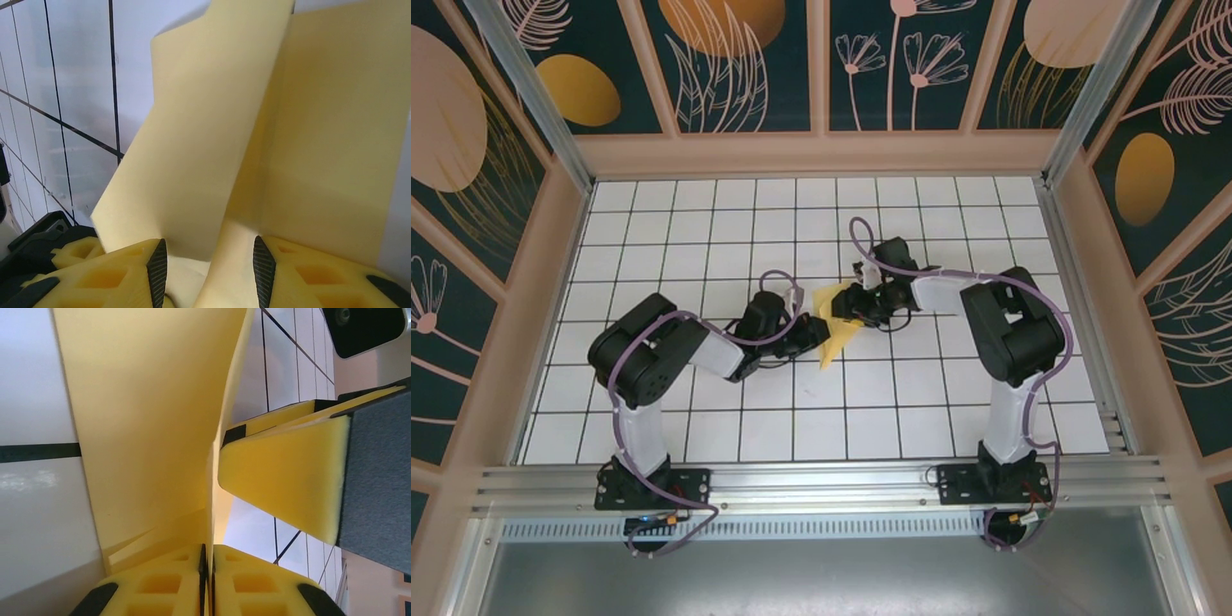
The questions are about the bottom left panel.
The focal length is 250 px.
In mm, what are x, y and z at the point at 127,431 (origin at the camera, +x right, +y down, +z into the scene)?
(-26, -11, 86)

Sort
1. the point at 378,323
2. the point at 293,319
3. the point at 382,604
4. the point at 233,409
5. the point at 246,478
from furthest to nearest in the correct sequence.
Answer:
the point at 382,604
the point at 293,319
the point at 233,409
the point at 378,323
the point at 246,478

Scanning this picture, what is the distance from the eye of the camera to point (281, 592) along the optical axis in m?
0.061

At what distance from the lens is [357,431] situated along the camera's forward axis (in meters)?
0.065

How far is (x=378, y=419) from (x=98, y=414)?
0.079m

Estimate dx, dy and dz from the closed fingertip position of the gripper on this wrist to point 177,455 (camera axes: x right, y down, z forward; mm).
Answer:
(-13, -38, 13)

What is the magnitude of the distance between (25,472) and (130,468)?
0.032 m

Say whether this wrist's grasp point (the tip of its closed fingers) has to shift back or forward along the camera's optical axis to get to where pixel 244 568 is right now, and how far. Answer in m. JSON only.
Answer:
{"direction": "back", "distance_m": 0.022}

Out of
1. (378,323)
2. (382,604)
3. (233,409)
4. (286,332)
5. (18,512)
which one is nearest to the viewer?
(18,512)

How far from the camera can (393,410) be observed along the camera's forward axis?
0.065m

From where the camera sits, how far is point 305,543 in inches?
11.30

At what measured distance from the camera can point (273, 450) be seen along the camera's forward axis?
0.248 feet

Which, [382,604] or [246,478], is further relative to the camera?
[382,604]

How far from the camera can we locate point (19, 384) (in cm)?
6.1

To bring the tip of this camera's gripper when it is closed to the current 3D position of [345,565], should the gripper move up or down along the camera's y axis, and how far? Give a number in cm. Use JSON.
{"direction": "down", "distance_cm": 20.4}

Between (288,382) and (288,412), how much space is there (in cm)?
13.9

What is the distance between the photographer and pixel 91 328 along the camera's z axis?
0.077 m

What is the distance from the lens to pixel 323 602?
2.22 inches

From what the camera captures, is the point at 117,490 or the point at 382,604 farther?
the point at 382,604

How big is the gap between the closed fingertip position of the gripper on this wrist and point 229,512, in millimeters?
52

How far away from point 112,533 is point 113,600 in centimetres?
2.6

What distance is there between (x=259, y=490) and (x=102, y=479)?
4.9 cm

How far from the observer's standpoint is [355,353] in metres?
0.126

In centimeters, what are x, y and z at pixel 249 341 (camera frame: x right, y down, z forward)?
(3.1, -8.4, 17.3)

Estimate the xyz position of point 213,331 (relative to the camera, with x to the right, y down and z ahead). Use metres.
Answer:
(0.005, -0.070, 0.133)

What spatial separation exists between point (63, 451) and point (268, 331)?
193mm

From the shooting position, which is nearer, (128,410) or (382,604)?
(128,410)
